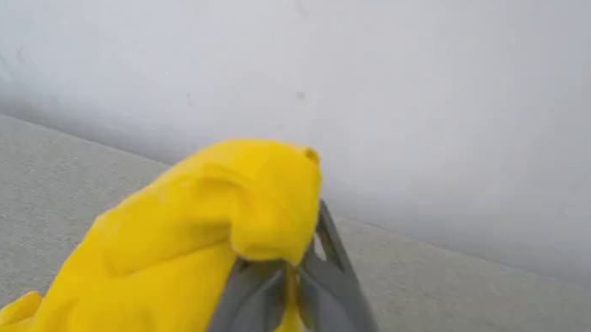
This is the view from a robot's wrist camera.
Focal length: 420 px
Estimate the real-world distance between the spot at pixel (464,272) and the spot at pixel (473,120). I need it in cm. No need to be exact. 13 centimeters.
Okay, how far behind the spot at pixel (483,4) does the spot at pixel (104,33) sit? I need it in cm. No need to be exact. 13 centimeters.
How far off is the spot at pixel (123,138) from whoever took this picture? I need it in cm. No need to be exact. 54 centimeters.
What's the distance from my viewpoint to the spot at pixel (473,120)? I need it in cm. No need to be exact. 36 centimeters.
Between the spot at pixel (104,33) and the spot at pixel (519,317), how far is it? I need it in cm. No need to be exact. 45 centimeters.
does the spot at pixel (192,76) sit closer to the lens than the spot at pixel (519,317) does No.
